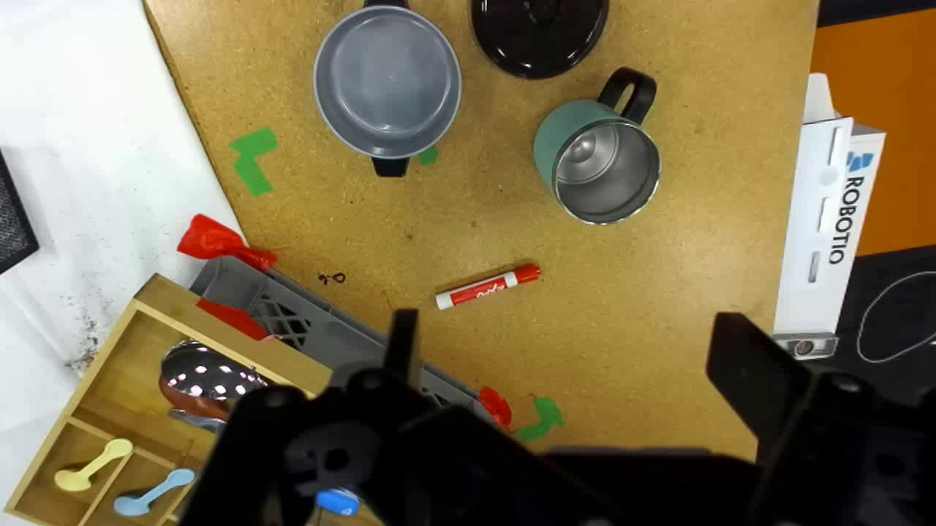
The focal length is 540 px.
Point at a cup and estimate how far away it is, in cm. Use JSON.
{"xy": [596, 154], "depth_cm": 53.0}
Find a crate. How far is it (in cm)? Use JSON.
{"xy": [313, 327], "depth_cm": 59.5}
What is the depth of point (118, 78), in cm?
49.3
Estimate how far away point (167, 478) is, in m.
0.595
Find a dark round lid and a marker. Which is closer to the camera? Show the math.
Dark round lid: pixel (537, 35), depth: about 47.8 cm
Marker: pixel (524, 275), depth: about 59.4 cm
Comparison: 47.8 < 59.4
Closer to the camera: dark round lid
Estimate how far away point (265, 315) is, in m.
0.571
